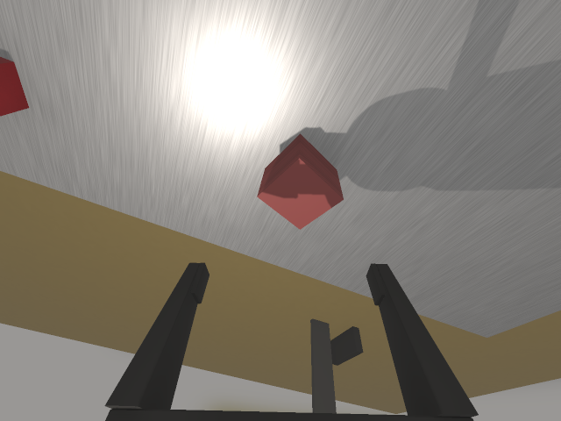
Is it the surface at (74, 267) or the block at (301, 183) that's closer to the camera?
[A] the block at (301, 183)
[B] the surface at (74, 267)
[A]
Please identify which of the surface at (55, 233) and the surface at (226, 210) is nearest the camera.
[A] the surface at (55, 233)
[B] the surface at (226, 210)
[B]
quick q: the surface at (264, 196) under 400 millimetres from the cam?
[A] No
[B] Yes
[B]
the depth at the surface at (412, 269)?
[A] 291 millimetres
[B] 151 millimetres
[A]
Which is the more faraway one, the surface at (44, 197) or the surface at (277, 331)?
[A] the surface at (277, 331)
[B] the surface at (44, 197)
[A]
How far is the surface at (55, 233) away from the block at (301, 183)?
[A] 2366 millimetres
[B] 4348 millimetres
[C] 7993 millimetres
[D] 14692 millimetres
[A]
